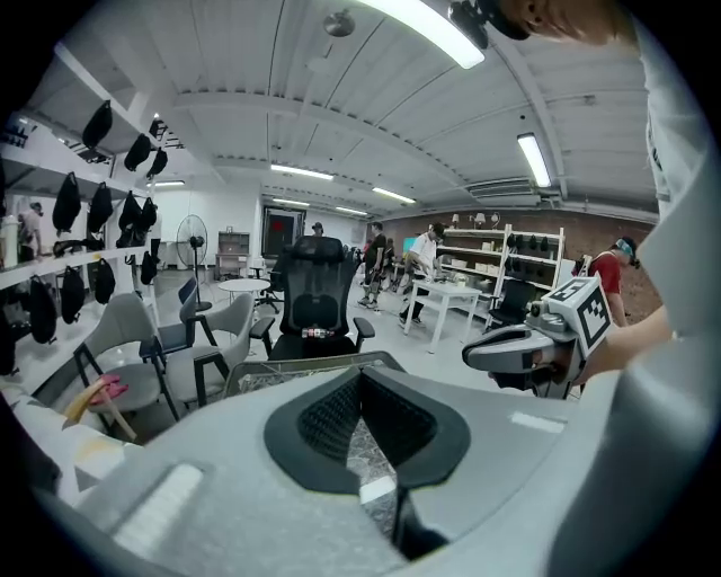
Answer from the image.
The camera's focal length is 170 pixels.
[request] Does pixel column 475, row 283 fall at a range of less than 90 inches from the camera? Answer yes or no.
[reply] No
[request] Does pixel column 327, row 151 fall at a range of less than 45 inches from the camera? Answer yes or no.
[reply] No
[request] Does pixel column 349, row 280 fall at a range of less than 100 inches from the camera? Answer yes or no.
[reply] Yes
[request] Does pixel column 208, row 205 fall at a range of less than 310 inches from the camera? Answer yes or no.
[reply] Yes
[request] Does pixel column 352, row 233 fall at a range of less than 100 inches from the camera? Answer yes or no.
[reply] No
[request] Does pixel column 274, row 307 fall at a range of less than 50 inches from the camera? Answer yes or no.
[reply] No
